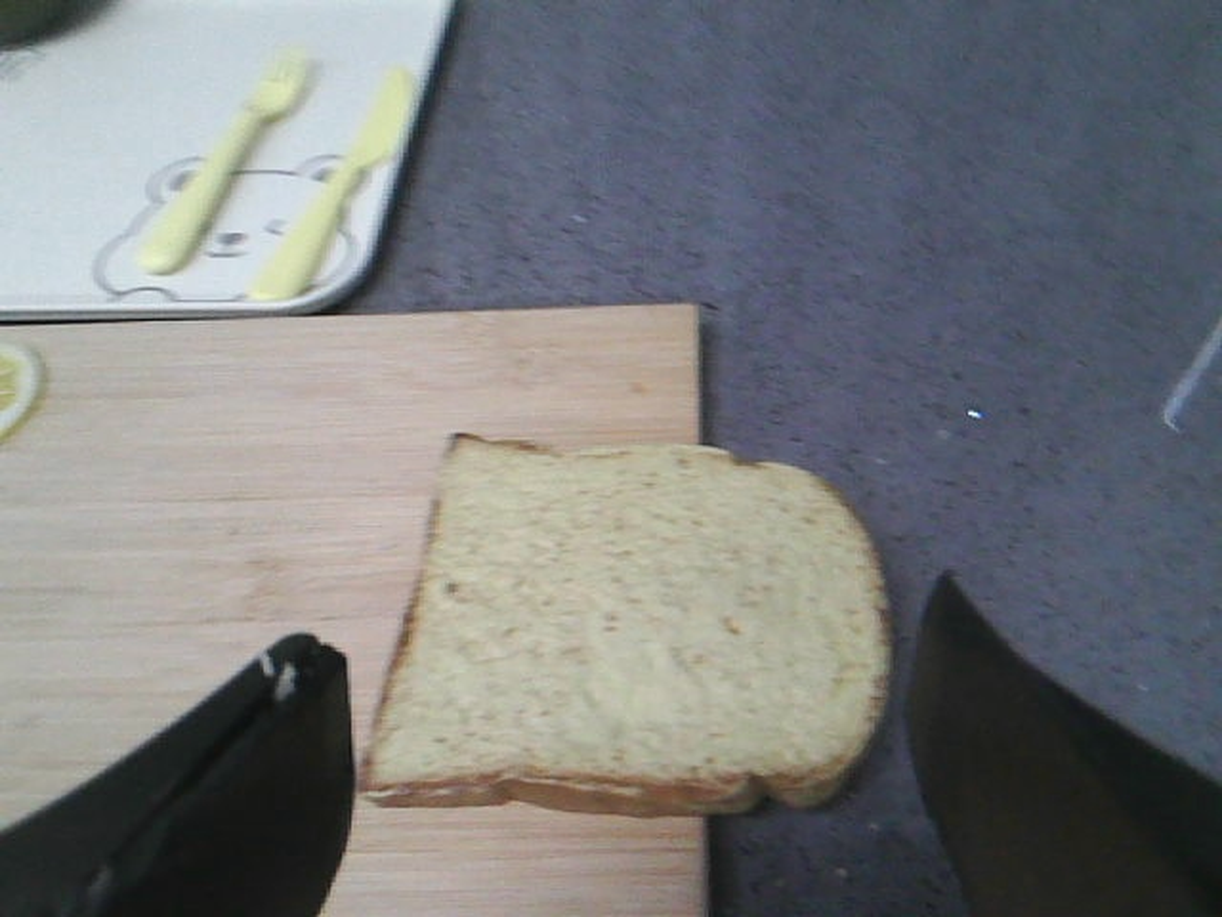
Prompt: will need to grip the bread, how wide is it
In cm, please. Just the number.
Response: 14.0

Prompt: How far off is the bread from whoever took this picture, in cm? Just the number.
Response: 27.3

